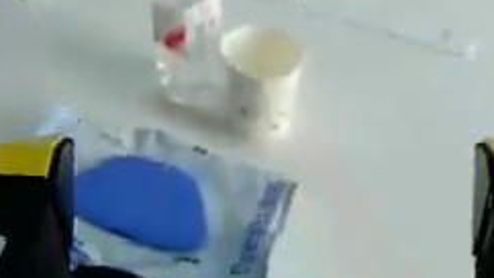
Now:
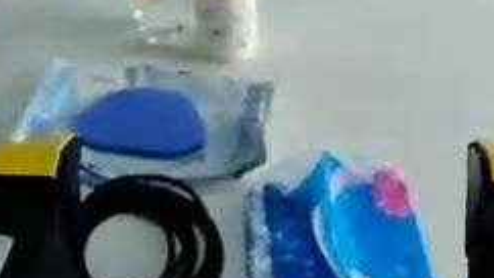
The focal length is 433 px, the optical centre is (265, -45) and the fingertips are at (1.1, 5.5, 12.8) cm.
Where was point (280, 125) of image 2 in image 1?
[290, 250]
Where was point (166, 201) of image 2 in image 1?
out of view
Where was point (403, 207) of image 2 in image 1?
out of view
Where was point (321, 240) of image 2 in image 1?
out of view
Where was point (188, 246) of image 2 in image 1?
out of view
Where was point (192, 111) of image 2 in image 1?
[198, 201]
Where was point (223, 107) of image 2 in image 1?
[234, 204]
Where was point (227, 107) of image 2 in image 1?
[238, 205]
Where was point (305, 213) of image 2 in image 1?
out of view
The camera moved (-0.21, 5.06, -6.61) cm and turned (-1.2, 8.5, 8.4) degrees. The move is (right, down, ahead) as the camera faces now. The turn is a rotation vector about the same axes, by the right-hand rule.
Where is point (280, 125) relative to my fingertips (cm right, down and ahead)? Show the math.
Match in image 1: (290, 250)
Lens distortion: too large to triangulate
Depth by eye ≈ 33.0 cm
Right of the camera ≈ 1.2 cm
Down from the camera ≈ 13.7 cm
Offset = (right, down, depth) - fingertips = (1.2, 13.7, 33.0) - (1.1, 5.5, 12.8) = (0.1, 8.2, 20.2) cm
If I closed now, would that point be between the fingertips? no
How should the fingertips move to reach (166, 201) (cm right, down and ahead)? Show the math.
Match in image 1: out of view, so can't triangulate
Depth by eye ≈ 25.3 cm
Right of the camera ≈ -6.7 cm
Down from the camera ≈ 16.6 cm
Offset = (right, down, depth) - fingertips = (-6.7, 16.6, 25.3) - (1.1, 5.5, 12.8) = (-7.8, 11.1, 12.5) cm
If I closed now, would that point be between the fingertips? no
